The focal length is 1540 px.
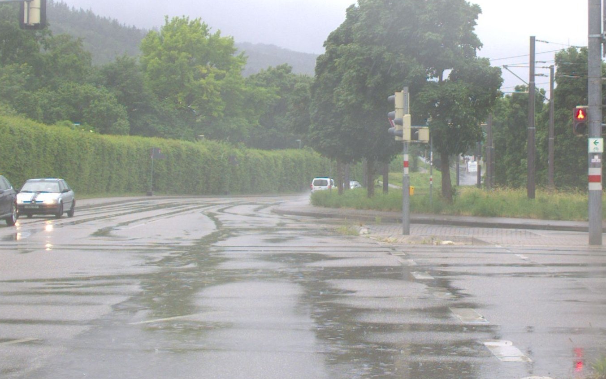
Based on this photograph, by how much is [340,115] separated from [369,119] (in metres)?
9.41

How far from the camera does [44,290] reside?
1898cm

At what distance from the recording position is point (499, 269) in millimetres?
22888

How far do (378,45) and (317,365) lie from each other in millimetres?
42307

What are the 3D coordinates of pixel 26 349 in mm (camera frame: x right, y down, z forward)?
(-2289, 1315, 12704)

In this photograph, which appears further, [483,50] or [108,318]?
[483,50]

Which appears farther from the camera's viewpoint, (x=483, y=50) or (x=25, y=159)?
(x=25, y=159)

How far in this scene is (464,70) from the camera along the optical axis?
5602cm

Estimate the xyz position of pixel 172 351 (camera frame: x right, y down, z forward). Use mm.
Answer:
(-1060, 1309, 12479)

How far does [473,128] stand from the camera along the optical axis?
53.4 m

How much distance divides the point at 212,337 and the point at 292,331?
851 mm

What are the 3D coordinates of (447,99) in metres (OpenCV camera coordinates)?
(4.87, -3.02, 51.89)

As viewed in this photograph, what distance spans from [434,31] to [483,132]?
3908mm

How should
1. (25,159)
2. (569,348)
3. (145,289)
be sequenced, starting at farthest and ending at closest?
(25,159) > (145,289) > (569,348)

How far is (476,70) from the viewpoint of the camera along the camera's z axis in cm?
5496

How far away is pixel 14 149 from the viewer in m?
69.0

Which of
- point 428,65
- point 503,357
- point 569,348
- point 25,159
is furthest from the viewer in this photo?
point 25,159

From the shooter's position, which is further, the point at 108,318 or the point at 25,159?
the point at 25,159

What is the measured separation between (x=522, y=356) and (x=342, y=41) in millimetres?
53281

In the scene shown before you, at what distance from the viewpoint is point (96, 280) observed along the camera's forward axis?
20071 millimetres

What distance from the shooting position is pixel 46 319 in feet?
50.1

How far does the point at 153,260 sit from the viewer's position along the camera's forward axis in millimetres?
24677

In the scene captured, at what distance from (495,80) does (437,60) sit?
7.12ft
